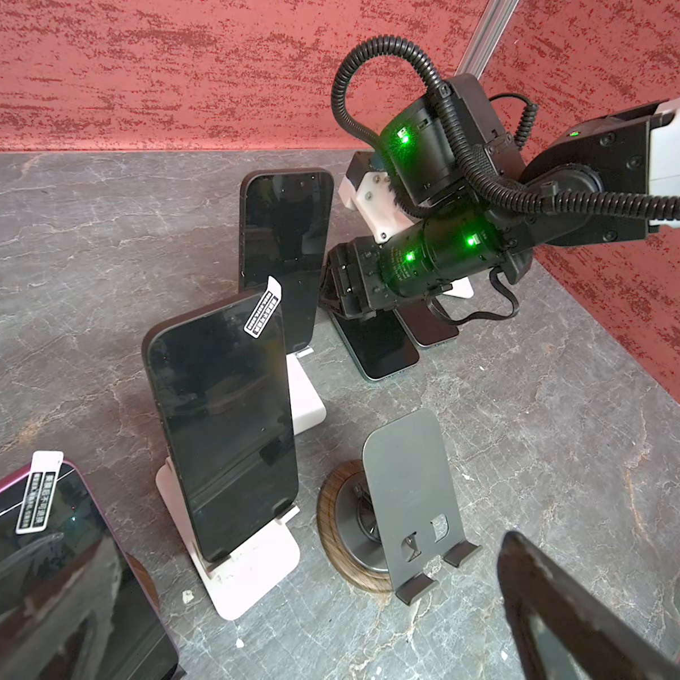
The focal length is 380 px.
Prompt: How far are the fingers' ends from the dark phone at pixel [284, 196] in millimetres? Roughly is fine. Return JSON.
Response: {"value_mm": 213}

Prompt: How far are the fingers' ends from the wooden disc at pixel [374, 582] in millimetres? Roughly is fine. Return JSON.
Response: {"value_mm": 227}

